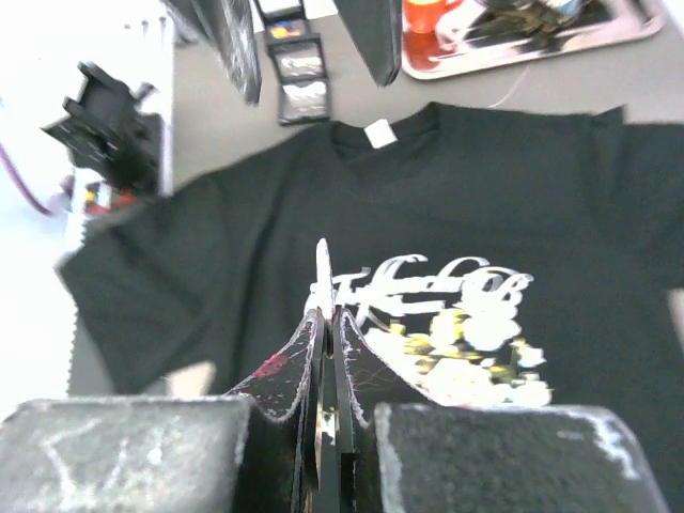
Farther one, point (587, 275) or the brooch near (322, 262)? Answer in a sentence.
Depth comparison of point (587, 275) and the brooch near (322, 262): the farther is point (587, 275).

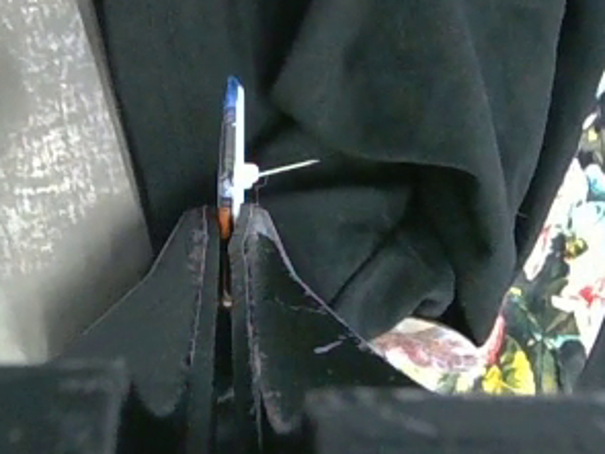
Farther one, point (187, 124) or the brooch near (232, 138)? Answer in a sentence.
Depth comparison of point (187, 124) and the brooch near (232, 138): the farther is point (187, 124).

